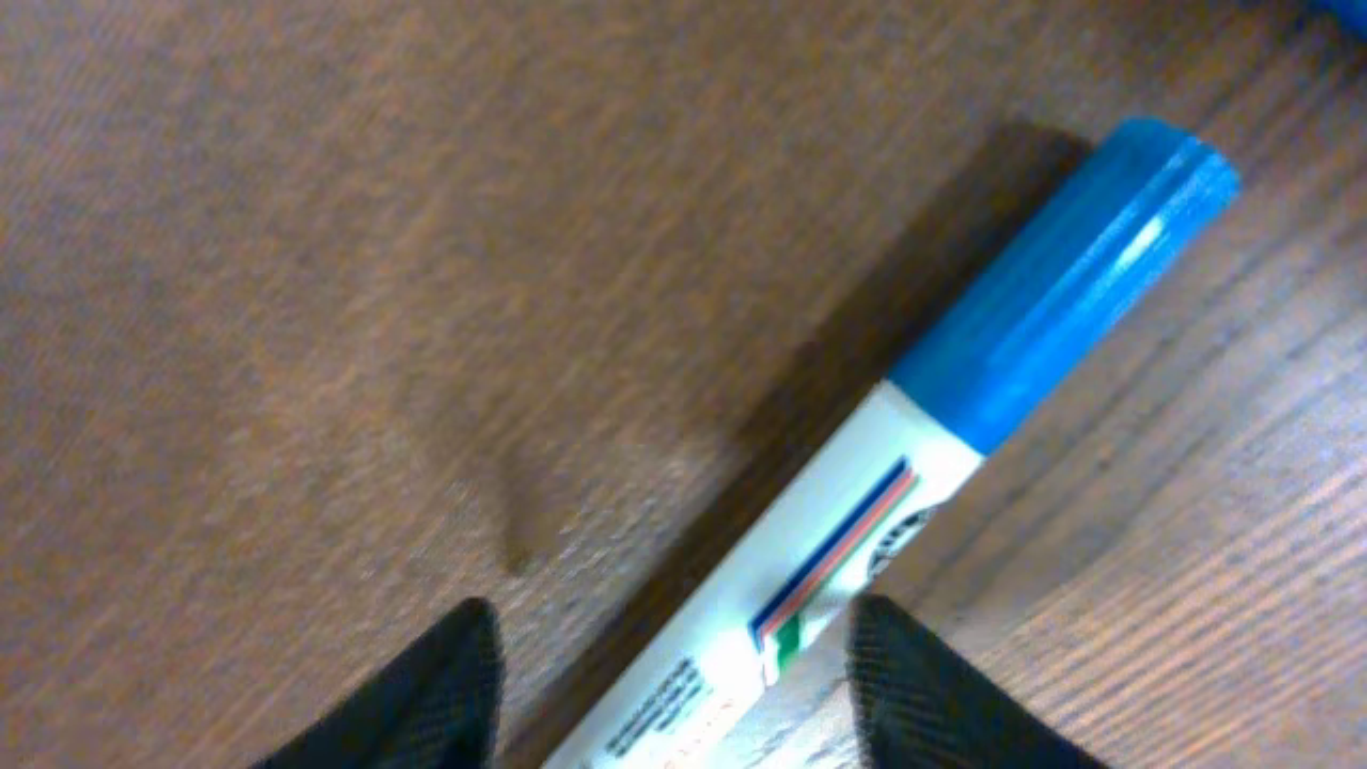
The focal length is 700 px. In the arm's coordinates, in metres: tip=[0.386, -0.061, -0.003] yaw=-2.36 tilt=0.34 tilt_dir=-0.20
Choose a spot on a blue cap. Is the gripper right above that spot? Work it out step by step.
Blue cap: at (1064, 285)
Where the gripper would land: (676, 631)
Error right in the image ~ 0.044 m
Error up in the image ~ 0.048 m
Image right, in the arm's axes = (cos(yaw), sin(yaw)) = (cos(-2.36), sin(-2.36)) = (-0.710, -0.704)
Image up, in the arm's axes = (-sin(yaw), cos(yaw)) = (0.704, -0.710)
Move = error right * image right + error up * image up = 0.044 * (-0.710, -0.704) + 0.048 * (0.704, -0.710) = (0.003, -0.065) m
Goal = tip + move = (0.386, -0.061) + (0.003, -0.065) = (0.389, -0.126) m
Distance to move = sqrt(0.003**2 + (-0.065)**2) = 0.065 m
Lined up (within 0.02 m)? 0.065 >= 0.02, so no
